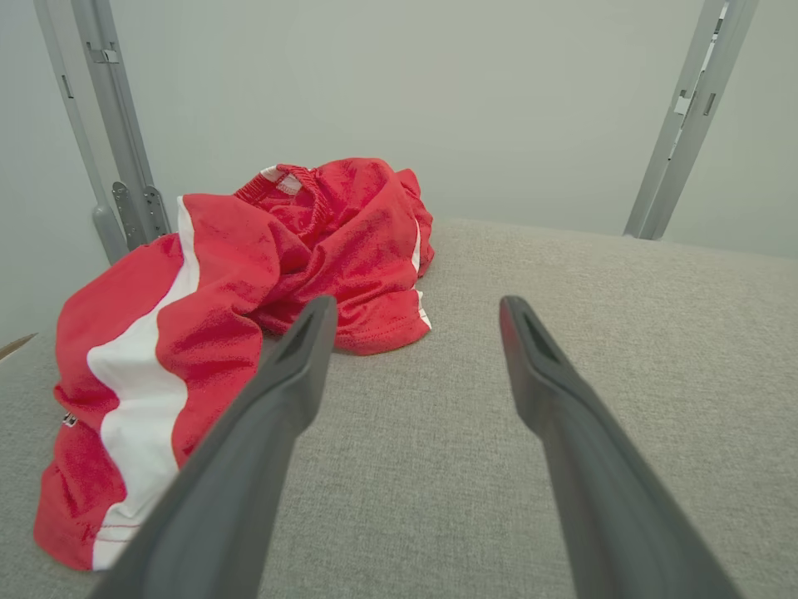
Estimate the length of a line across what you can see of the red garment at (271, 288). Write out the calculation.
True span ≈ 29.3 cm
Endpoints: (54, 448), (416, 182)
Apparent span = sqrt((416 - 54)^2 + (448 - 182)^2) = 449 px
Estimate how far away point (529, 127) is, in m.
0.697
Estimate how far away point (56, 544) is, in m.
0.162
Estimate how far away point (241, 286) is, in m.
0.214
